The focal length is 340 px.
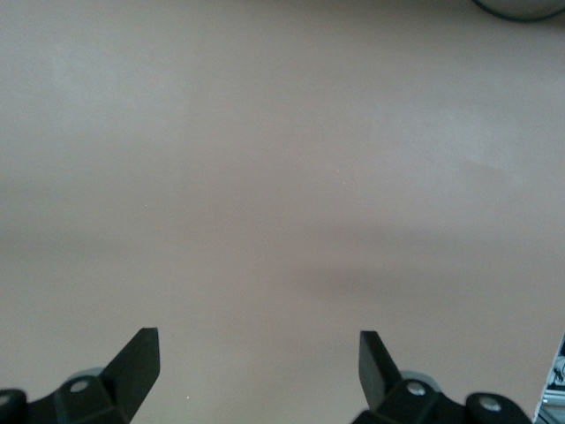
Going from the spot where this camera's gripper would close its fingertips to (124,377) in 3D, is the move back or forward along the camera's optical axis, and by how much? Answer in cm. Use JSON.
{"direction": "back", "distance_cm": 4.6}

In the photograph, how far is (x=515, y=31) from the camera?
549mm

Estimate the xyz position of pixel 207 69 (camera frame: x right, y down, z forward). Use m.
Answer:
(-0.118, -0.221, 0.522)

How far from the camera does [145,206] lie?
54.9cm

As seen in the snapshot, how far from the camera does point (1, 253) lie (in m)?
0.54

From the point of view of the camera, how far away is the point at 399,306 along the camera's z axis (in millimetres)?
610

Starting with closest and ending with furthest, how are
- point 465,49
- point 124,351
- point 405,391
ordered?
point 405,391, point 124,351, point 465,49

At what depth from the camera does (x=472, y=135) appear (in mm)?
572

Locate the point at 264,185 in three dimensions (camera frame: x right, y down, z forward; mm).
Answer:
(-33, -45, 560)

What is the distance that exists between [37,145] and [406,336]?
69.4cm

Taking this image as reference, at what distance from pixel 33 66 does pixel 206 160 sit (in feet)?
0.93

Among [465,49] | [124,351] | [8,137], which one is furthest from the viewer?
[465,49]

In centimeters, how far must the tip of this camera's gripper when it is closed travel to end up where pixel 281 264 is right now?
42.1

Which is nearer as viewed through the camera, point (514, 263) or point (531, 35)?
point (531, 35)

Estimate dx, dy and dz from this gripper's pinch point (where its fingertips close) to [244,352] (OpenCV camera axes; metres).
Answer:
(-0.061, 0.186, 0.440)

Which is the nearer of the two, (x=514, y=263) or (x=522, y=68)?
(x=522, y=68)

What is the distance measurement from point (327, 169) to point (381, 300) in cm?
25.3

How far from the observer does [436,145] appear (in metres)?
0.57

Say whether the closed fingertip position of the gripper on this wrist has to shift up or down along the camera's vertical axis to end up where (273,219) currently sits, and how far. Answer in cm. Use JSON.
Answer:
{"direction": "up", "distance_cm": 5.0}

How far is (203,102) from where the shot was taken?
1.739ft

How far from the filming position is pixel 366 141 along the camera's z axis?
1.841 ft

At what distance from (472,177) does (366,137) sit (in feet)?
0.66

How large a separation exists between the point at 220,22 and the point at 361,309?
1.718 feet

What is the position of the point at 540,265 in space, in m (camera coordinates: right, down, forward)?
(0.471, 0.096, 0.622)

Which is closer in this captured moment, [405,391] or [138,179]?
[405,391]

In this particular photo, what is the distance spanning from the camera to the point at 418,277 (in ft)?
1.98

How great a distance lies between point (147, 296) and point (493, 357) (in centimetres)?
64.5
